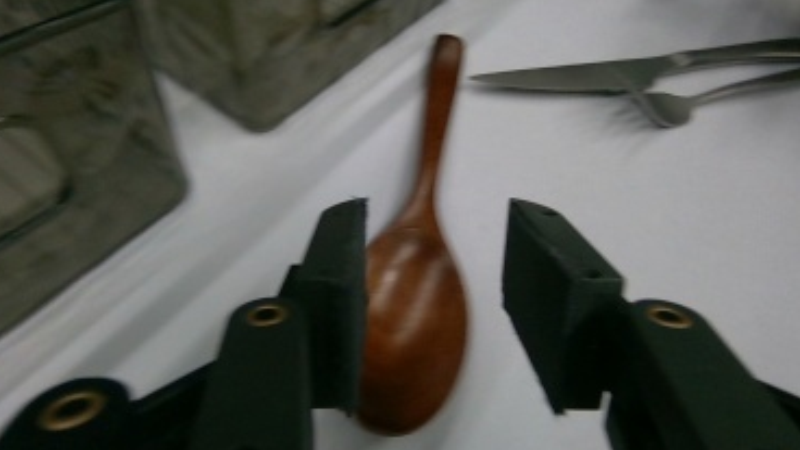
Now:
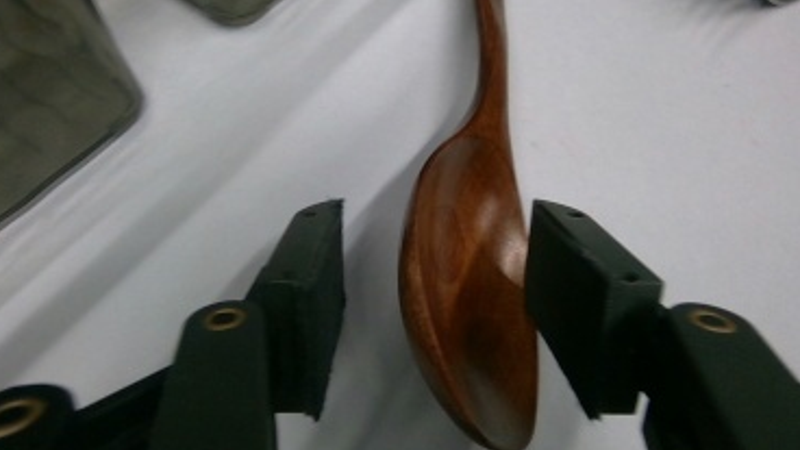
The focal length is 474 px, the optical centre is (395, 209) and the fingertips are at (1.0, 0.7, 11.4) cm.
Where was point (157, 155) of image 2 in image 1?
[197, 228]
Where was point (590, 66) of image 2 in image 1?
[524, 169]
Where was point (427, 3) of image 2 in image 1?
[402, 119]
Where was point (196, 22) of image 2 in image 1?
[231, 128]
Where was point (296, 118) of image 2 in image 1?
[303, 203]
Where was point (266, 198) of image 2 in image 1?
[280, 263]
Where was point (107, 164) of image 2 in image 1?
[158, 234]
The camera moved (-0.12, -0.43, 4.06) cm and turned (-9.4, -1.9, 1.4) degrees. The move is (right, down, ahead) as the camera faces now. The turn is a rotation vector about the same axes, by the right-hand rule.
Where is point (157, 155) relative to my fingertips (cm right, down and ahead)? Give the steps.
In image 1: (197, 228)
Lens distortion: small
With the camera's turn undone = (197, 228) rotated by (9.4, 1.9, -1.4) degrees = (214, 155)
Shift in x = 214 - 157 = 57 px
Pixels from centre = 214 - 395 = -181 px
Depth = (focal length * move right - pixels from centre * move ahead) / shift = (474 * (-0.12) - (-181) * 4.06) / 57 = (-56.88 - (-734.86)) / 57 = 677.98 / 57 = 11.9 cm
Right of the camera = (x - centre x) * depth / focal length = (157 - 395) * 11.9 / 474 = -6.0 cm
Down from the camera = (y - centre y) * depth / focal length = (155 - 209) * 11.9 / 474 = -1.4 cm
Offset = (right, down, depth) - fingertips = (-6.0, -1.4, 11.9) - (1.0, 0.7, 11.4) = (-7.0, -2.1, 0.5) cm
Between the fingers? no
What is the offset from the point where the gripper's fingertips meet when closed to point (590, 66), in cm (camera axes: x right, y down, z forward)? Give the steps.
In image 1: (524, 169)
Lens distortion: small
With the camera's turn undone = (524, 169) rotated by (9.4, 1.9, -1.4) degrees = (543, 85)
Shift in x = 543 - 590 = -47 px
Pixels from centre = 543 - 395 = 148 px
Depth = (focal length * move right - pixels from centre * move ahead) / shift = (474 * (-0.12) - 148 * 4.06) / (-47) = (-56.88 - 600.88) / (-47) = -657.76 / (-47) = 14.0 cm
Right of the camera = (x - centre x) * depth / focal length = (590 - 395) * 14.0 / 474 = 5.8 cm
Down from the camera = (y - centre y) * depth / focal length = (66 - 209) * 14.0 / 474 = -4.2 cm
Offset = (right, down, depth) - fingertips = (5.8, -4.2, 14.0) - (1.0, 0.7, 11.4) = (4.8, -4.9, 2.6) cm
Between the fingers? no
